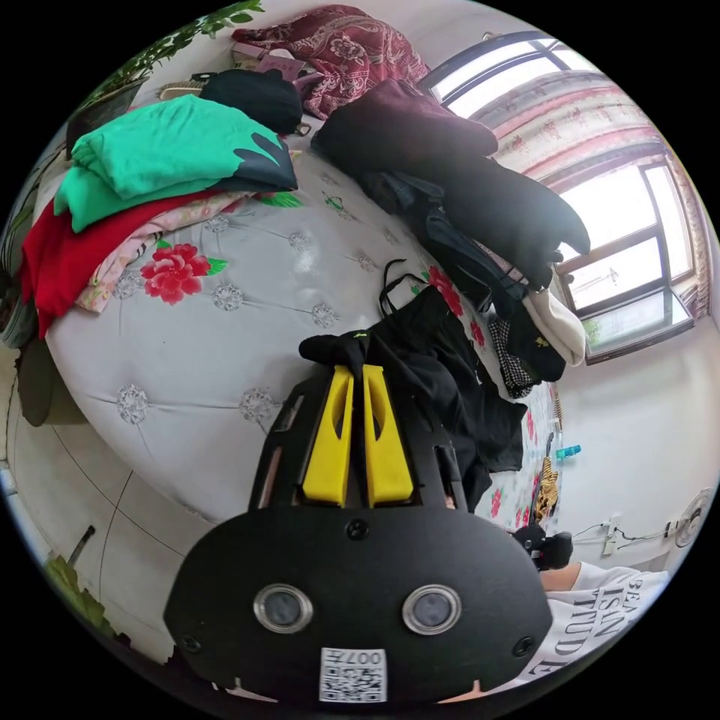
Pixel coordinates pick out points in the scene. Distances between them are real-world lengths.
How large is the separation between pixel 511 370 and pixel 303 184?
0.827 meters

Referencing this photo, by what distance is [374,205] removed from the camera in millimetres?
456

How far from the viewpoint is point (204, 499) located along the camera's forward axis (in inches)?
5.86

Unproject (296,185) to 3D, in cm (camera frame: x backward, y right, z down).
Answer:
(-25.8, -10.7, -29.3)

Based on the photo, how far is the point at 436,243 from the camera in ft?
1.631

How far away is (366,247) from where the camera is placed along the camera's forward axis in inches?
14.98

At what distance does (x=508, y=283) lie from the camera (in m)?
0.501

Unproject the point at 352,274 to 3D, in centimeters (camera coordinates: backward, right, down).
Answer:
(-33.9, -1.7, -15.7)

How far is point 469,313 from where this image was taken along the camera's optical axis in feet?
1.968

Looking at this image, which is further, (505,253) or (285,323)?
(505,253)

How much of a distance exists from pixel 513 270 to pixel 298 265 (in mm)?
555

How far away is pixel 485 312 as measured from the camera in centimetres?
63.6

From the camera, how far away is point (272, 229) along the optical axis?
0.265m

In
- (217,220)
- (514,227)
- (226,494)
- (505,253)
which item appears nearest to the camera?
(226,494)

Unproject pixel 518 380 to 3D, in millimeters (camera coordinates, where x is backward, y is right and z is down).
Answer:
(-643, 568, 51)

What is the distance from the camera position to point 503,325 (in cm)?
63.0

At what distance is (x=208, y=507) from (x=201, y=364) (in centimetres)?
14.7

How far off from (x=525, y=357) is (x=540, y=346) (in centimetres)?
6.8

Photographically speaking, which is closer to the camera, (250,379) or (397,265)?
(250,379)

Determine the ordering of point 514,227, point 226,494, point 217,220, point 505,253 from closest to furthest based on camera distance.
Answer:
point 226,494
point 217,220
point 514,227
point 505,253

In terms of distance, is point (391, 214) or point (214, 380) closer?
point (214, 380)

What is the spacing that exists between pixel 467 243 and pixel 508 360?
0.431 metres
